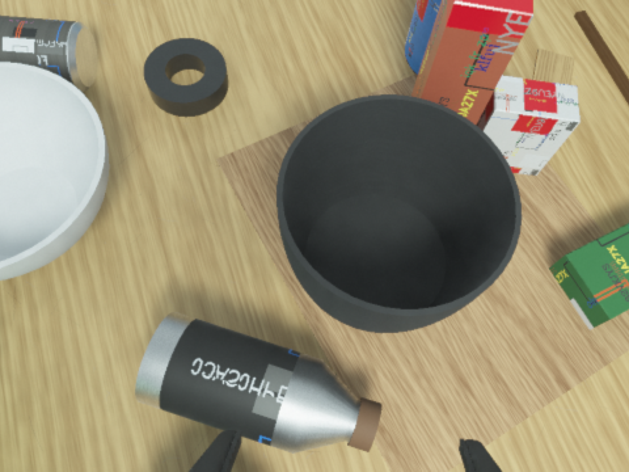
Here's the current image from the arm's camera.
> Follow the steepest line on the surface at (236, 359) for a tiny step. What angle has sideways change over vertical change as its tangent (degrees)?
~73°
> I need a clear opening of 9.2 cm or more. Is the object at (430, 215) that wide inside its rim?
yes
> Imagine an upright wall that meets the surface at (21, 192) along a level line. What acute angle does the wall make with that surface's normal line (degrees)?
~0°
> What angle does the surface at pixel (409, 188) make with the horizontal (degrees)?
~74°
